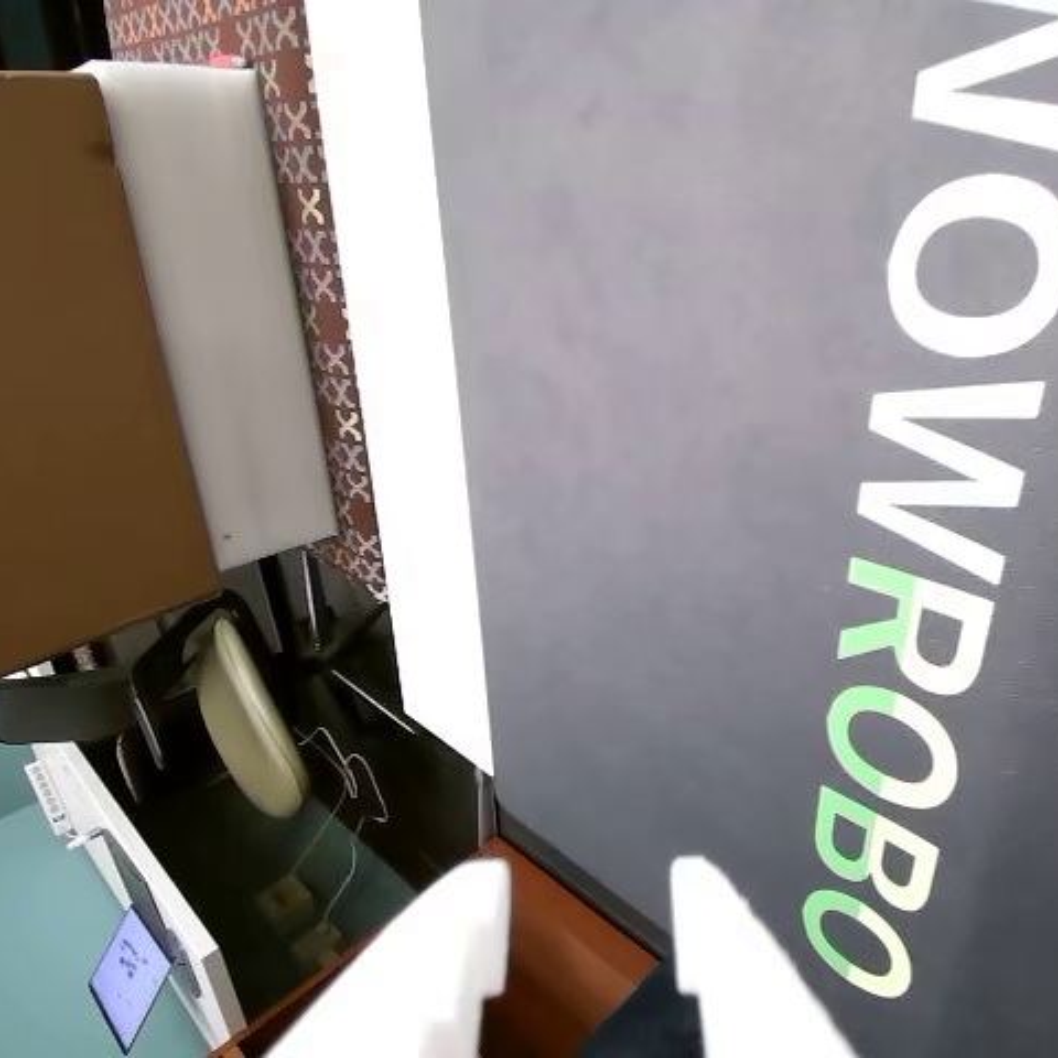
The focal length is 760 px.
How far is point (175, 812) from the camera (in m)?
2.648
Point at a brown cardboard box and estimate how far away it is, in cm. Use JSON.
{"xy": [65, 523], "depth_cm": 60.3}
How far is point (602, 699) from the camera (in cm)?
32.1
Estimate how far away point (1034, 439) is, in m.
0.176
